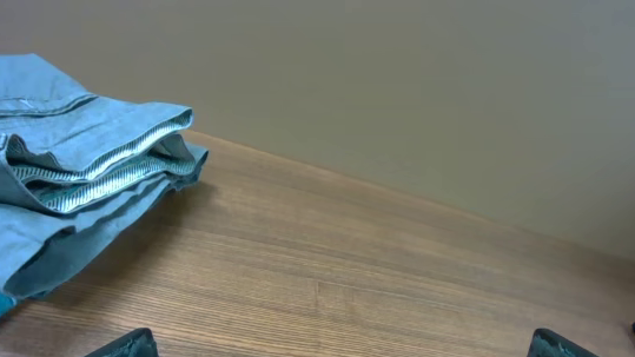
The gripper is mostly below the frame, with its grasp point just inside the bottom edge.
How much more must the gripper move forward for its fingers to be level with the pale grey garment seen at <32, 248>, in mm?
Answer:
112 mm.
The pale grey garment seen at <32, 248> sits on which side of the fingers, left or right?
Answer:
Left.
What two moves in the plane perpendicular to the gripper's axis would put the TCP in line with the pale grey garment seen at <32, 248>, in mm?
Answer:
177 mm to the left, 40 mm down.
